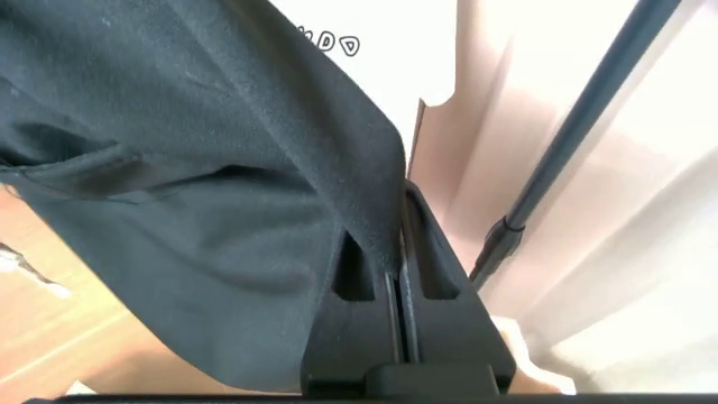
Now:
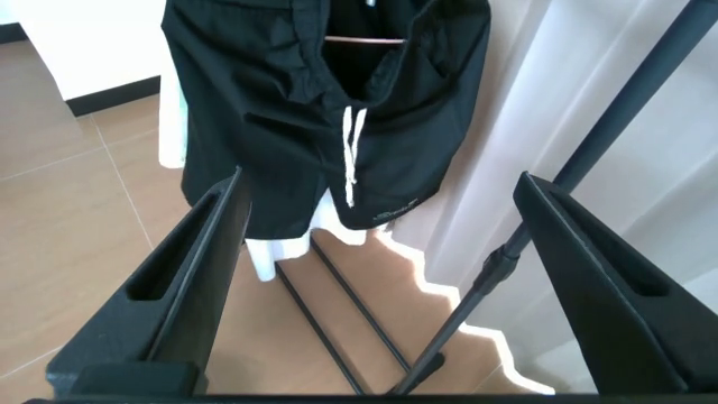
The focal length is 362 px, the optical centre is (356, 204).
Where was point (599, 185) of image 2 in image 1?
[610, 154]
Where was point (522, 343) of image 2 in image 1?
[537, 330]
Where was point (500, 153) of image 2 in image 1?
[502, 128]
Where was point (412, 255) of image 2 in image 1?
hidden
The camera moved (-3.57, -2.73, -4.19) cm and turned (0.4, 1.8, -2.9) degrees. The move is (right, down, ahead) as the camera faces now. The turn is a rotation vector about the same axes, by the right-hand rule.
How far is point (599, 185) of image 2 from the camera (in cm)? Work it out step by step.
Match in image 1: (610, 154)
Lens distortion: small
Corrected for the turn = (610, 154) rotated by (-0.4, -1.8, 2.9) degrees = (595, 170)
Parallax in y = 170 − 185 = -15 px
Pixels from centre = 170 − 204 = -34 px
Depth = (focal length × move down − pixels from centre × move ahead) / parallax = (362 × (-2.73) − (-34) × (-4.19)) / (-15) = (-988.26 − 142.46) / (-15) = -1130.72 / (-15) = 75.4 cm
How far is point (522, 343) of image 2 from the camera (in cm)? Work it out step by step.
Match in image 1: (537, 330)
Lens distortion: small
Corrected for the turn = (537, 330) rotated by (-0.4, -1.8, 2.9) degrees = (517, 340)
Parallax in x = 517 − 522 = -5 px, too small to triangulate
Depth ≈ 121.1 cm
